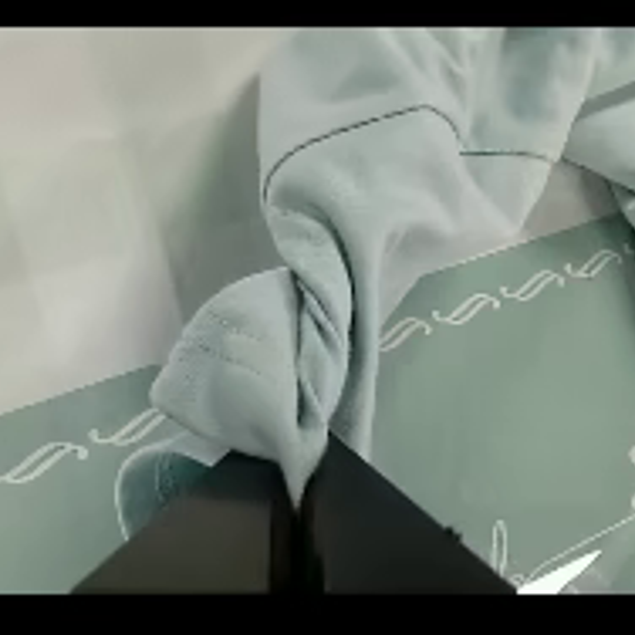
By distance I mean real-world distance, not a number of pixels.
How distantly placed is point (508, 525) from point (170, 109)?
0.701 feet

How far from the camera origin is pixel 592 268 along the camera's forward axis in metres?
0.36

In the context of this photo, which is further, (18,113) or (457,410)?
(457,410)

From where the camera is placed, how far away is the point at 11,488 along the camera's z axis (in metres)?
0.26

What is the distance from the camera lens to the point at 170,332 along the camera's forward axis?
28.1 cm

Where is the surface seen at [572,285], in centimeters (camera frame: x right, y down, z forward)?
(11.2, -1.4, 35.8)

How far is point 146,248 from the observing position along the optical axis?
10.97 inches

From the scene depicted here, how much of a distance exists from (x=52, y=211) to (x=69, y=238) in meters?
0.01

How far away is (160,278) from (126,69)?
7.3 centimetres

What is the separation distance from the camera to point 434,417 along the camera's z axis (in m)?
0.33

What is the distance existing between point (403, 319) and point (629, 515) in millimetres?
147

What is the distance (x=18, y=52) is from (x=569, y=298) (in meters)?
0.24

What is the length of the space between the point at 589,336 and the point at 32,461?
0.24 meters

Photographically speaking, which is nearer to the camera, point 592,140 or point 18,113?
point 18,113

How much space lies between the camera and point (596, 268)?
0.36m

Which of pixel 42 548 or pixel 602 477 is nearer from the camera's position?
pixel 42 548

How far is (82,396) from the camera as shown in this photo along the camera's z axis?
267mm

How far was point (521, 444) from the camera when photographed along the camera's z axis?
34.3cm

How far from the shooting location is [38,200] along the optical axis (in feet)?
0.87

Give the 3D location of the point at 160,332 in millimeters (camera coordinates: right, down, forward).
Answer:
(-54, 5, 279)

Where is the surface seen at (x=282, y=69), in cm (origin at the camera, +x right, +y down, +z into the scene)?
(-1.3, -8.9, 29.0)
